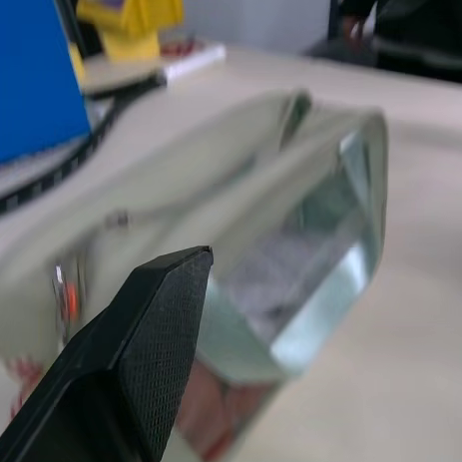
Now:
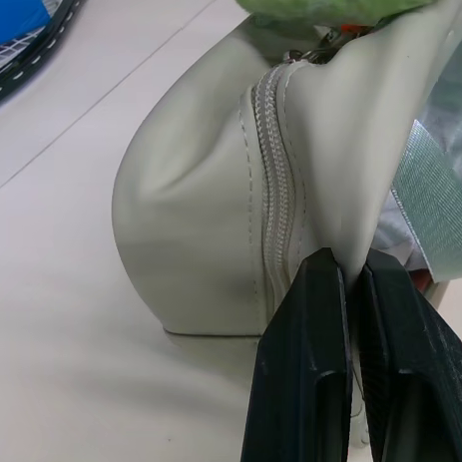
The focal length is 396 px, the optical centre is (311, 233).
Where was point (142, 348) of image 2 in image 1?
hidden
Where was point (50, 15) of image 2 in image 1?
[90, 126]
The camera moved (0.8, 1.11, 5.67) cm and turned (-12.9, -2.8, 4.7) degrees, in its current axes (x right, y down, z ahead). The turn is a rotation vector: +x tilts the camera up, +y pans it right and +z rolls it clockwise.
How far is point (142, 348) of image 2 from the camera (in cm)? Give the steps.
Match in image 1: hidden, so can't triangulate
Depth by eye ≈ 20.9 cm
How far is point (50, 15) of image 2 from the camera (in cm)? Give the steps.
Match in image 1: (90, 126)
Lens distortion: too large to triangulate
Depth by eye ≈ 43.4 cm
